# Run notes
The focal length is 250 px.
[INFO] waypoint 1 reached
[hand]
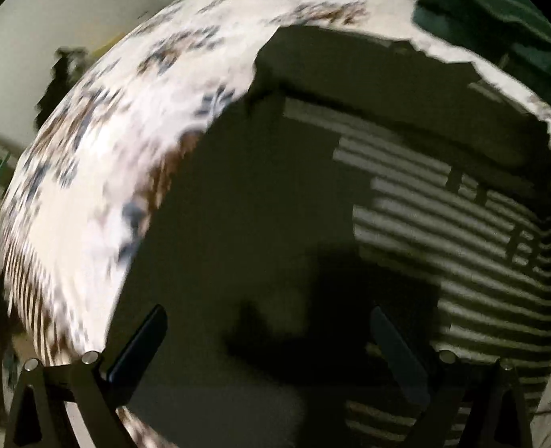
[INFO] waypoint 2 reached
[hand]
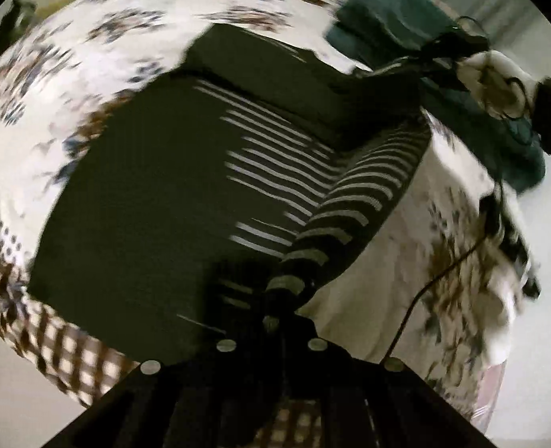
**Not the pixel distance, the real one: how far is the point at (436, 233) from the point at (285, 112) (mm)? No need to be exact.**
332

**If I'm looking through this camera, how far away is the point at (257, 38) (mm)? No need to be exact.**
367

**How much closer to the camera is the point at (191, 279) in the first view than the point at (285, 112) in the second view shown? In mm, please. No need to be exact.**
145

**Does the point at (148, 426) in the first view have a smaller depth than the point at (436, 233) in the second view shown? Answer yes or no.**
Yes.

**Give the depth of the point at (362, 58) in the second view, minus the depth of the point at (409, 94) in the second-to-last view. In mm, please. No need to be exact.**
248

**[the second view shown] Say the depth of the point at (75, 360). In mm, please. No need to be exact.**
151

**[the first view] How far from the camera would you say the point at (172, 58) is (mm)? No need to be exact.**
359

